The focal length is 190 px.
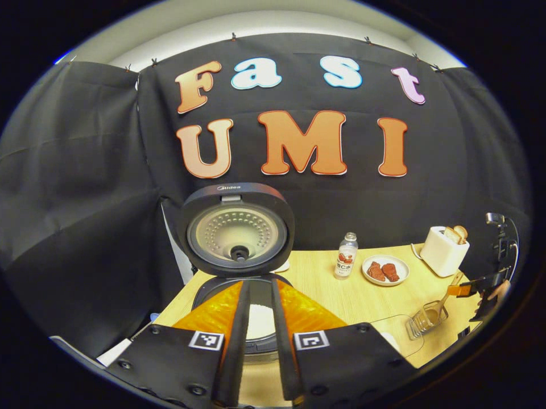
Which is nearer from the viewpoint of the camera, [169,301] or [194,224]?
[194,224]

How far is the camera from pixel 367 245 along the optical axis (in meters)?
0.81

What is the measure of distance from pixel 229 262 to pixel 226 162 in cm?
53.0

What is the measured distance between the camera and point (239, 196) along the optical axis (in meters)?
0.29

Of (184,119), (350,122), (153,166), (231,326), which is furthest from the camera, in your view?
(153,166)

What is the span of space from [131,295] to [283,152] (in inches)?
43.67

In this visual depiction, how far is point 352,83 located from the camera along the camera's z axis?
21.56 inches

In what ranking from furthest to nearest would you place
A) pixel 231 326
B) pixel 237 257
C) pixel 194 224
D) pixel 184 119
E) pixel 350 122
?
pixel 184 119
pixel 350 122
pixel 237 257
pixel 194 224
pixel 231 326

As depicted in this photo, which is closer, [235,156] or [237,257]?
[237,257]

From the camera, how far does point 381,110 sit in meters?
0.57

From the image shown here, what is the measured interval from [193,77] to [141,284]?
127.8 cm

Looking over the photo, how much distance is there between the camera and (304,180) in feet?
2.43

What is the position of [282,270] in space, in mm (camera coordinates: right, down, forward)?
(42, 286, 658)

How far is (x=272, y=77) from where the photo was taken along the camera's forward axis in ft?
1.94

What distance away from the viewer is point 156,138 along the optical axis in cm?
77.1

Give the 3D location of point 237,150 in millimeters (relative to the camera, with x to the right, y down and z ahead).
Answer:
(-147, -263, 732)

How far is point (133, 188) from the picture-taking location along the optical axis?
2.402 feet

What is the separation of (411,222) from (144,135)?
1522mm

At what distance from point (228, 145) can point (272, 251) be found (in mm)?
563

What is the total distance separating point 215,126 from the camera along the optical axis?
70.3cm

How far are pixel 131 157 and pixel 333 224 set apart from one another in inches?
42.73

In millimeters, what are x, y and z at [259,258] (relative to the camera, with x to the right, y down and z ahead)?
(-29, 140, 397)
